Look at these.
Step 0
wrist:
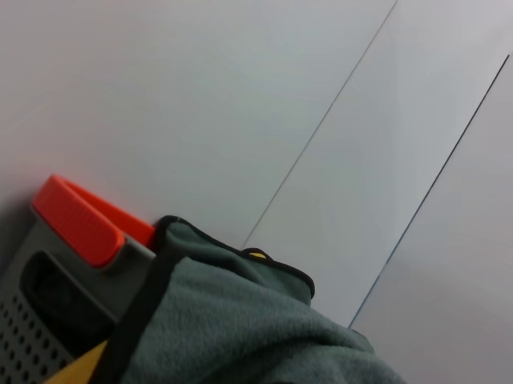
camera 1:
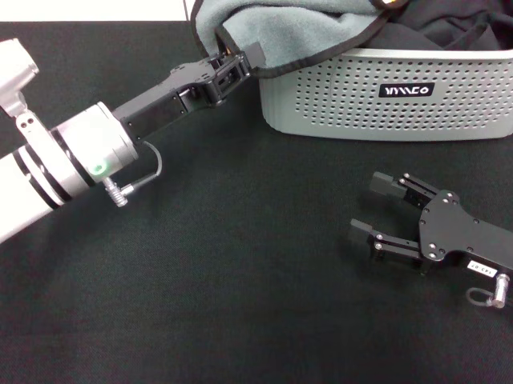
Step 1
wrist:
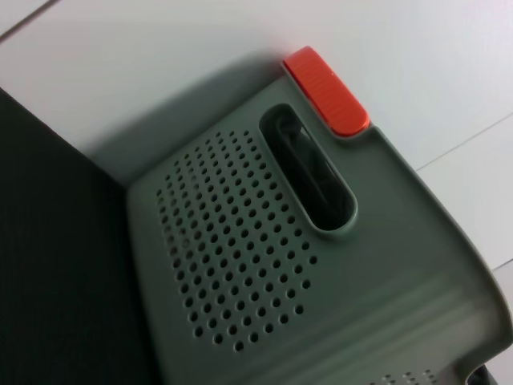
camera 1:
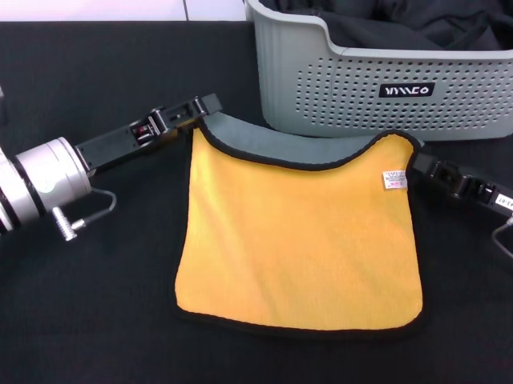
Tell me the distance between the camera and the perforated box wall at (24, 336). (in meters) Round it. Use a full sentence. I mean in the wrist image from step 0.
The camera sees the perforated box wall at (24, 336) at a depth of 0.28 m.
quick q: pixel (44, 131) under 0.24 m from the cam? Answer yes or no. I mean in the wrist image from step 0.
no
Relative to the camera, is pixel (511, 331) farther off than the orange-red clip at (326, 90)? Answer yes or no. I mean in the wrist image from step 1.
no
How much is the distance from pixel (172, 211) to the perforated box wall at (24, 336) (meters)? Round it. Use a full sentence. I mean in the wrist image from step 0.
Taking depth into account, pixel (172, 211) and the perforated box wall at (24, 336) are 0.20 m apart.
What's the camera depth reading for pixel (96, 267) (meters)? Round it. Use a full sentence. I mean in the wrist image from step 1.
Pixel (96, 267) is at a depth of 0.30 m.
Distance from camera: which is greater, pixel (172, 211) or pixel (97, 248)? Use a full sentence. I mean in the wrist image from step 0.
Between pixel (172, 211) and pixel (97, 248), the more distant from the lens is pixel (172, 211).
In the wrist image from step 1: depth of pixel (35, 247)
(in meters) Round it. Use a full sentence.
In camera coordinates, pixel (35, 247) has a depth of 0.26 m.
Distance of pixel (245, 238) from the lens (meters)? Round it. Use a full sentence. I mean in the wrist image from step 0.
Pixel (245, 238) appears at a camera distance of 0.55 m.
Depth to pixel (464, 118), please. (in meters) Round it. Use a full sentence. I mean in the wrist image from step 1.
Pixel (464, 118) sits 0.53 m from the camera.
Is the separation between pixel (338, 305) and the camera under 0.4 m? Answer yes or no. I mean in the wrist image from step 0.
no
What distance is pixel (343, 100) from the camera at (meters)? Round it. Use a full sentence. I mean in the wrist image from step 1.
The depth at pixel (343, 100) is 0.31 m.
